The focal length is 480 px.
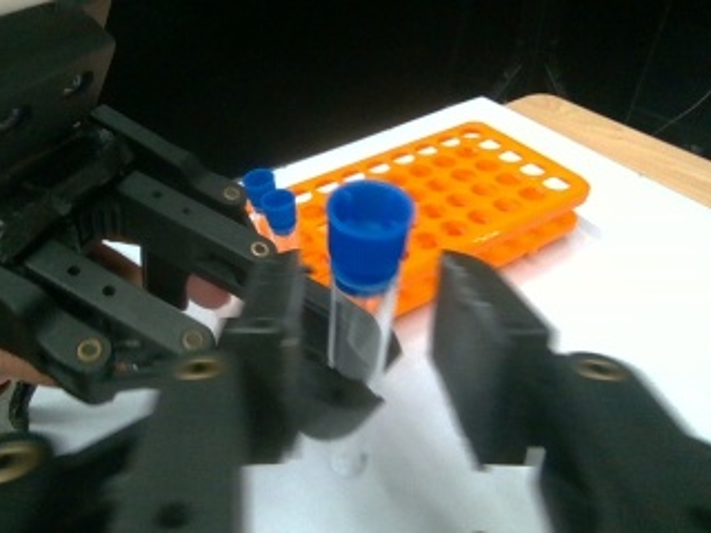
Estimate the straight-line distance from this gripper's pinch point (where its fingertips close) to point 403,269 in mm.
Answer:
184

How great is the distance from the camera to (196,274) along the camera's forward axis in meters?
0.148

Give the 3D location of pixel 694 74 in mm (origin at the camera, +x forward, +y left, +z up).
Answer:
(1265, -846, 482)

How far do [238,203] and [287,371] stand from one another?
3.29 inches

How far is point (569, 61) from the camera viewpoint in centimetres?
141.3

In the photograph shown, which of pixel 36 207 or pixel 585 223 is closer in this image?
pixel 36 207

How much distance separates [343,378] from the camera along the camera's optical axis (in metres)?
0.126

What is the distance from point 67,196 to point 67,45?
0.039m

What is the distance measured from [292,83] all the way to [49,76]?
998mm

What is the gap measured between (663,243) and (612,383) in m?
0.352

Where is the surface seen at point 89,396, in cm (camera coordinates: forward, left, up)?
(10.9, 6.2, -3.1)

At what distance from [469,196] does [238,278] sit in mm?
231

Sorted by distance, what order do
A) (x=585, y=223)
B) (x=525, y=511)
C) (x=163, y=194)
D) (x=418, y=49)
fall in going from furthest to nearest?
(x=418, y=49)
(x=585, y=223)
(x=525, y=511)
(x=163, y=194)

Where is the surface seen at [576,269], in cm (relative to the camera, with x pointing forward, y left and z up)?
(35.0, -15.5, -0.2)

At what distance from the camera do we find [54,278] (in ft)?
0.365

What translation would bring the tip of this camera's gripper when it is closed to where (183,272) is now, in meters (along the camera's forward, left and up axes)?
(0.048, 0.059, 0.004)

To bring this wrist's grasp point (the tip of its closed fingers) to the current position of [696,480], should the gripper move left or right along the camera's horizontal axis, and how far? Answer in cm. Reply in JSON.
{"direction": "right", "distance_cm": 3.4}

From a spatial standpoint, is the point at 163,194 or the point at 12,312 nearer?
the point at 12,312

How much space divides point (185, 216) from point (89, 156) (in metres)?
0.032

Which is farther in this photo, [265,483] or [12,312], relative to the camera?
[265,483]

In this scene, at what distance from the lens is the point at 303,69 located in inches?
41.41

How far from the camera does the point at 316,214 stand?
1.128ft

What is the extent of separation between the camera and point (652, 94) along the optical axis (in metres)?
1.336

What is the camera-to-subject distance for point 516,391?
0.079m

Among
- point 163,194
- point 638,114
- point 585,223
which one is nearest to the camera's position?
point 163,194

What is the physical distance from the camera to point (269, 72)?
99.6 centimetres

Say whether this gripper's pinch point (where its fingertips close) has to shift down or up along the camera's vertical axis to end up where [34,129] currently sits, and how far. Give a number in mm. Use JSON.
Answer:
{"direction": "up", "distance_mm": 43}
